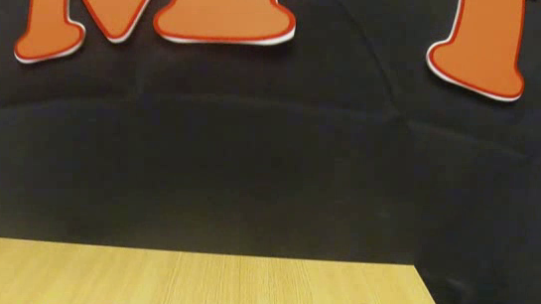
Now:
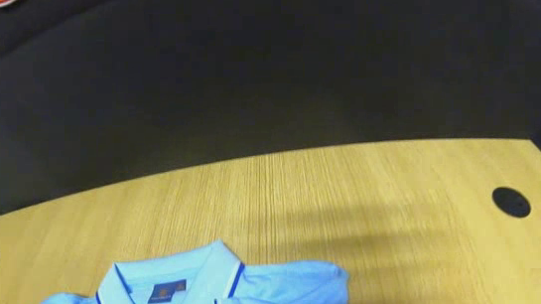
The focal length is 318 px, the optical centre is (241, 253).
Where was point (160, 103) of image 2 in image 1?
[112, 192]
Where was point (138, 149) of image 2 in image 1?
[84, 221]
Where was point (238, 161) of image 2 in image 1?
[157, 251]
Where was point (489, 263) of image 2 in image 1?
out of view
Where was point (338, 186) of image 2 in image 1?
[226, 288]
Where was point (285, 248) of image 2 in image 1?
out of view
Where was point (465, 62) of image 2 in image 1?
[358, 202]
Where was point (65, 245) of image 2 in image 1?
[3, 281]
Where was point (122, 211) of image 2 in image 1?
[56, 267]
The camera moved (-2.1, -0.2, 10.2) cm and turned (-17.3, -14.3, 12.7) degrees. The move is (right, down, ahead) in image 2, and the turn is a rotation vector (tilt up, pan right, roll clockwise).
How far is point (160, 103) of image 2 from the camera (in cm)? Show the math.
Match in image 1: (112, 192)
Lens distortion: too large to triangulate
Depth: about 31.8 cm
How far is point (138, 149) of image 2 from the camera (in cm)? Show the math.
Match in image 1: (84, 221)
Lens distortion: too large to triangulate
Depth: about 38.9 cm
